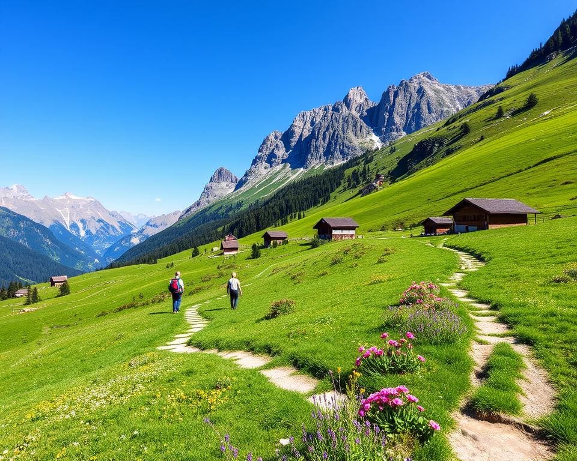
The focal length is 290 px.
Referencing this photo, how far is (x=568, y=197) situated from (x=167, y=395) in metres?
91.3

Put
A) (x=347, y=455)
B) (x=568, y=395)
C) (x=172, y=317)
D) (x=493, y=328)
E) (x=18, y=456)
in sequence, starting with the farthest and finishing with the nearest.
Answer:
(x=172, y=317) → (x=493, y=328) → (x=18, y=456) → (x=568, y=395) → (x=347, y=455)

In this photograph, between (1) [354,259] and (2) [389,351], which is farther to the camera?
(1) [354,259]

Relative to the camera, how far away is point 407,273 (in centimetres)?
2470

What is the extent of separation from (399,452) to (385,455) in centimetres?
66

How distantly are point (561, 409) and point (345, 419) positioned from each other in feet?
16.3

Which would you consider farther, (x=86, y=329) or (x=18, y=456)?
(x=86, y=329)

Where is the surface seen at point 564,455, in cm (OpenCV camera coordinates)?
(481, 393, 508)

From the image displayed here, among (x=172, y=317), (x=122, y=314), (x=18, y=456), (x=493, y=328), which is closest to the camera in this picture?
(x=18, y=456)

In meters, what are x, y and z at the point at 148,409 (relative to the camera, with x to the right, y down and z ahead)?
(-4.38, 5.58, 9.10)

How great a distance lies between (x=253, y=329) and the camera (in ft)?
58.0

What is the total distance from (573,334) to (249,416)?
33.6 feet

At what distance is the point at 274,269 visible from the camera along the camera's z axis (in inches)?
2183

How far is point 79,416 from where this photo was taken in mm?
9578

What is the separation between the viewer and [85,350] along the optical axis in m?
24.7

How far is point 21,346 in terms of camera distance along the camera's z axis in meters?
49.3

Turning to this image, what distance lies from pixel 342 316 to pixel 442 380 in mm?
7758

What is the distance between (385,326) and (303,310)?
8885mm

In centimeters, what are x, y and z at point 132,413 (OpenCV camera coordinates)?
(-479, 563, 895)

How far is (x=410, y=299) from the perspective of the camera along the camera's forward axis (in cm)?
1478

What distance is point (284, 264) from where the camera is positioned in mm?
58875

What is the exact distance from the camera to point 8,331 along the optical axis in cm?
6203

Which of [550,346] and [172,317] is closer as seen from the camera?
[550,346]
